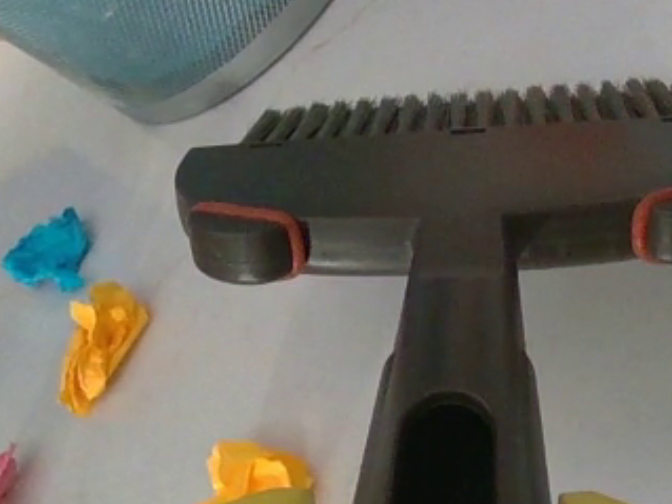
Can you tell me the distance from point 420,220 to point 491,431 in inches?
2.76

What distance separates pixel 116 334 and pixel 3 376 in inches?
4.14

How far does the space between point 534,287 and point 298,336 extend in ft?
0.335

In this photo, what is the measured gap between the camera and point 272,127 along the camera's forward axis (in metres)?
0.223

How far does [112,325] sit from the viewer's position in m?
0.387

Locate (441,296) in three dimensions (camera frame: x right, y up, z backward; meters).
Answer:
(0.016, -0.007, -0.127)

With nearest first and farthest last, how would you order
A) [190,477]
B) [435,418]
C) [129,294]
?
[435,418]
[190,477]
[129,294]

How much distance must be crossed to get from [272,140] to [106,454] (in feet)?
0.694

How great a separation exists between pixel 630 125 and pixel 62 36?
1.030 ft

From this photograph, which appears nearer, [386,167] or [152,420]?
[386,167]

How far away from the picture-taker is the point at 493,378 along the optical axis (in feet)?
0.349

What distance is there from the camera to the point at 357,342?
0.307 m

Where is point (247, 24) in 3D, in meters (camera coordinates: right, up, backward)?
(-0.043, 0.112, -0.412)

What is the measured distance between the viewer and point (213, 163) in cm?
20.0

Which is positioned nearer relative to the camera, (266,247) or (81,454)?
(266,247)

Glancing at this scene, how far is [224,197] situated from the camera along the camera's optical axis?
0.609 feet

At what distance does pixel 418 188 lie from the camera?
0.174m

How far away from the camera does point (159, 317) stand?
39.1 centimetres

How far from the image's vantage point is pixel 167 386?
1.193ft

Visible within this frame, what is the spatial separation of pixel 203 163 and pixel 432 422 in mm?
116

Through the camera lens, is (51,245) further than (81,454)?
Yes

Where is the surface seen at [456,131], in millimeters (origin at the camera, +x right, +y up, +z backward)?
(28, 28, -193)

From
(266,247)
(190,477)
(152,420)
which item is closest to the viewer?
(266,247)
